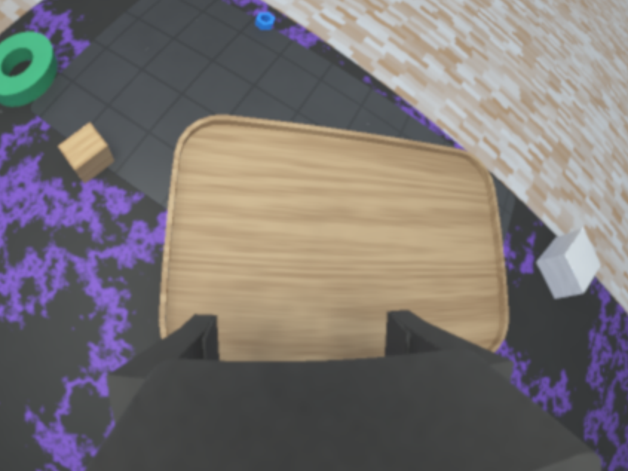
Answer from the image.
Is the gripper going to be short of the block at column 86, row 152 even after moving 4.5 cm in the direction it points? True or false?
true
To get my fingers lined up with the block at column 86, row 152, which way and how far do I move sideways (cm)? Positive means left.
+14.3
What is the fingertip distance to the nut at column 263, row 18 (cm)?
30.8
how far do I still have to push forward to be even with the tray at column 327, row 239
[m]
0.142
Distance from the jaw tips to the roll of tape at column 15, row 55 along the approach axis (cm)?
13.1
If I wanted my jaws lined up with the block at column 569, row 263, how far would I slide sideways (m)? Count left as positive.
-0.269
